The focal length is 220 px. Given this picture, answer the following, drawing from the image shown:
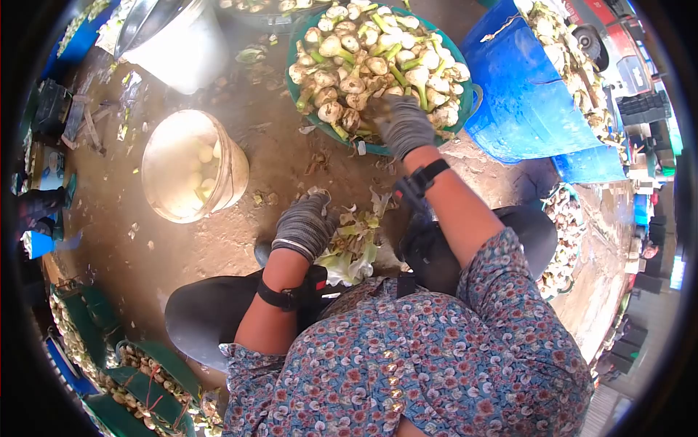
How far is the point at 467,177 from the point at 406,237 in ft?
1.195

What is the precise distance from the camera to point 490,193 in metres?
0.768

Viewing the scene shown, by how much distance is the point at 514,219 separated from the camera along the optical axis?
34.8 cm

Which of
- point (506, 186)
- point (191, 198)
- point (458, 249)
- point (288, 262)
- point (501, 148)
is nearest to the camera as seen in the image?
point (288, 262)

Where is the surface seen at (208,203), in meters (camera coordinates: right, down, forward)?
(-0.309, -0.006, 0.404)

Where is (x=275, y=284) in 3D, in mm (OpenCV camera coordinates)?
(-104, 106, 274)

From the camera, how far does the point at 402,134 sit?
358mm

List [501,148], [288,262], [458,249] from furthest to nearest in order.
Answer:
[501,148], [458,249], [288,262]

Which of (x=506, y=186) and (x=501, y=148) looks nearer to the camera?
(x=501, y=148)

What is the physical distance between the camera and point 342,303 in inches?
14.65

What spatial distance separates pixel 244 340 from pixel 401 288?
27.2cm

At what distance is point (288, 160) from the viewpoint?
660mm

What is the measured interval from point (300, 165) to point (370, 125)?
266mm

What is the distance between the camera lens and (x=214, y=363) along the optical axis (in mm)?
250

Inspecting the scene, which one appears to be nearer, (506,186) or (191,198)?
(191,198)

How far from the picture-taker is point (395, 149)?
0.364 metres

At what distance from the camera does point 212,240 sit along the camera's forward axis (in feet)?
2.096

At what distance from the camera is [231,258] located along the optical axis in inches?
25.67

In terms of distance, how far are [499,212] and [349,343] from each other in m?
0.363

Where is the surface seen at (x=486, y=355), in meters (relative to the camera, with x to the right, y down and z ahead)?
(0.135, 0.151, 0.157)

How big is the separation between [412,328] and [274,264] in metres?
0.197

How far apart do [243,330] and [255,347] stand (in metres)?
0.034
